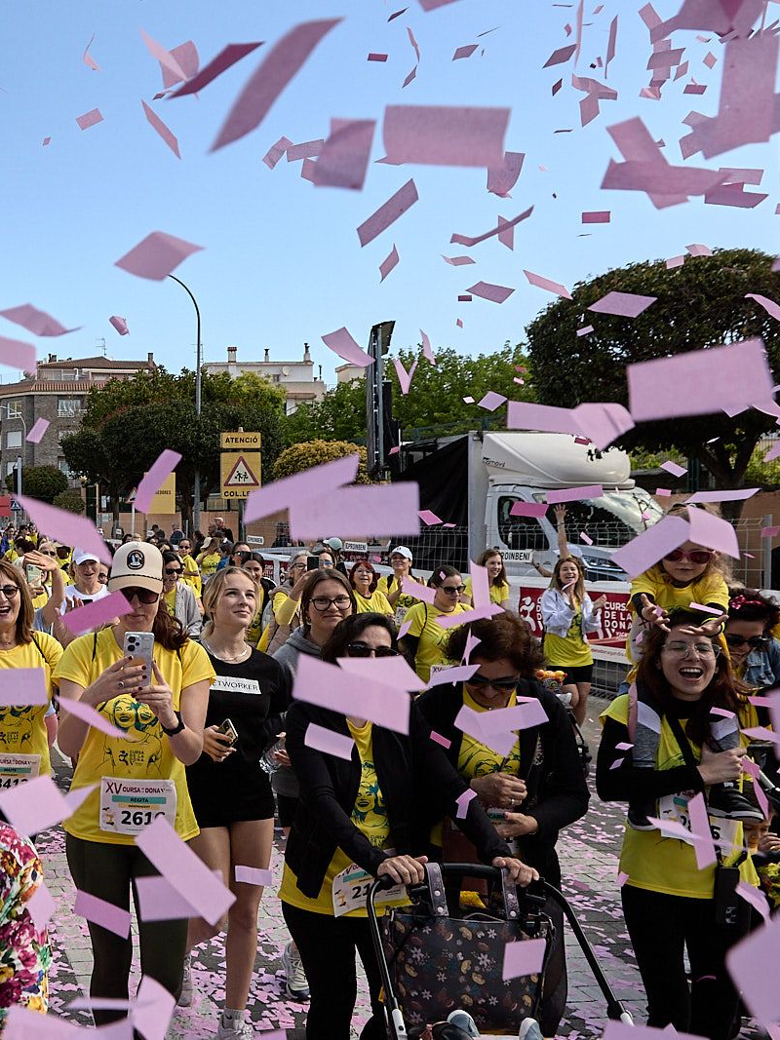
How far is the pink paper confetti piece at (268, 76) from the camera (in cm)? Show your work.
Edges: (317, 20), (213, 152)
True span ≈ 26.7 cm
Span in the image = √((317 - 213)² + (152 - 20)²) = 168 px
Focal length ≈ 1100 px
Distance = focal length · true span / span in the image = 1100 · 26.7 / 168 = 174.8 cm
